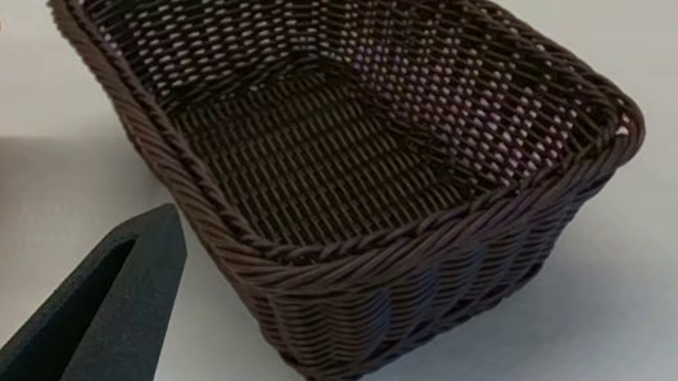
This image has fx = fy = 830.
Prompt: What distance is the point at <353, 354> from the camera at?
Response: About 34.9cm

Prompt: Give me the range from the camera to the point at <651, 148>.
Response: About 50.0cm

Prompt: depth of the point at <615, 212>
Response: About 45.6cm

